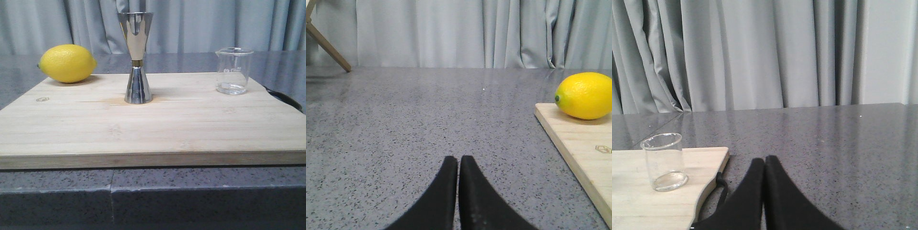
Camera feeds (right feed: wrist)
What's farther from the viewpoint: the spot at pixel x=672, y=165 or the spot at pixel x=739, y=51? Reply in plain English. Out of the spot at pixel x=672, y=165 and the spot at pixel x=739, y=51, the one further from the camera is the spot at pixel x=739, y=51.
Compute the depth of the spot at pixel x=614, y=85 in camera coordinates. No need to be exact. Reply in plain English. Measured from the camera, the spot at pixel x=614, y=85 is 756 millimetres away.
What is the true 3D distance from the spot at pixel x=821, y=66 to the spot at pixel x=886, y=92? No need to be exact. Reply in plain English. The distance of the spot at pixel x=821, y=66 from the spot at pixel x=886, y=92 is about 216 millimetres.
